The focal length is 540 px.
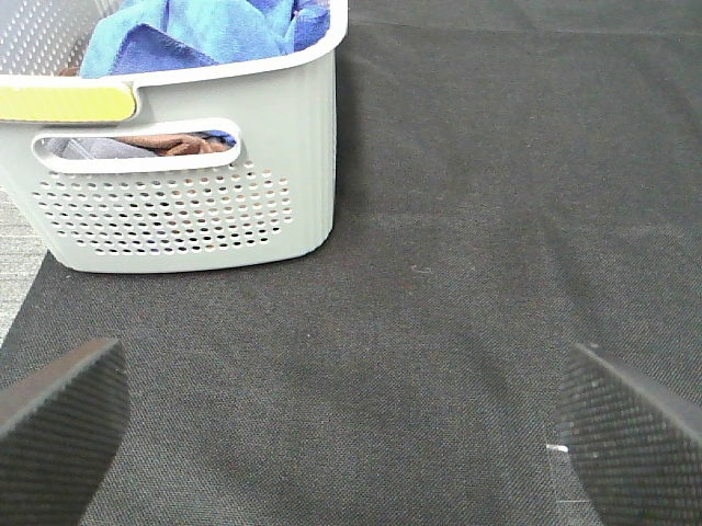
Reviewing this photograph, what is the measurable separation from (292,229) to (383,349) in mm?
117

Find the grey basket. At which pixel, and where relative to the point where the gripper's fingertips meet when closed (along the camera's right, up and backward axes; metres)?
[188,186], offset (-0.108, 0.067, -0.245)

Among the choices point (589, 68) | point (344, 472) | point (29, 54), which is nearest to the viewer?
point (344, 472)

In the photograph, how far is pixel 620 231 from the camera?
1.564 ft

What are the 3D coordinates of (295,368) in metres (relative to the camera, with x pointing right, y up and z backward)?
(-0.039, -0.095, -0.398)

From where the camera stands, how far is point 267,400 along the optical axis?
0.383 m

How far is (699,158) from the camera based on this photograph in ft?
1.758

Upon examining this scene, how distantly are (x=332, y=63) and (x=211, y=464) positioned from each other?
270mm

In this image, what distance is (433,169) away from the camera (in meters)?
0.532

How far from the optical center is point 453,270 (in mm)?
453

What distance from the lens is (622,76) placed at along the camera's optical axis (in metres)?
0.627

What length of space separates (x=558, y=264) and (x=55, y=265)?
1.388 ft

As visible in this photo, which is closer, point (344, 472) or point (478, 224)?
point (344, 472)

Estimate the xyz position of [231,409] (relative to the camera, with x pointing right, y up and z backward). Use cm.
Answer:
(-8.1, -11.9, -37.9)

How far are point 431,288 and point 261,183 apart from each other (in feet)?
0.538

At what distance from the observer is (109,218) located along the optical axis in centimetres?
38.7

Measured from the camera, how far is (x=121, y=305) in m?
0.436
